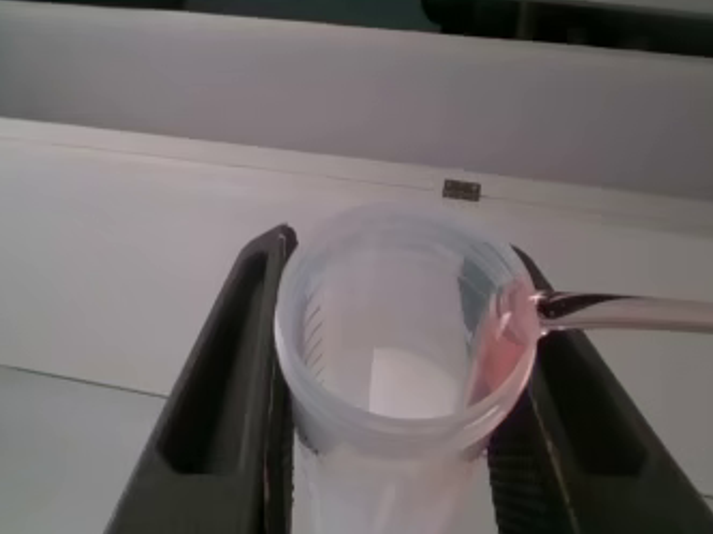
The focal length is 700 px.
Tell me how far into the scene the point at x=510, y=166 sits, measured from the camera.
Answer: 103.0 cm
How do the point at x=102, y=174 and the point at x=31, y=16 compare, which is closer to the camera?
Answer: The point at x=102, y=174
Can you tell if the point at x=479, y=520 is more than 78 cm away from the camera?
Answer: Yes
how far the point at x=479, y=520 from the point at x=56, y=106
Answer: 90.7 cm
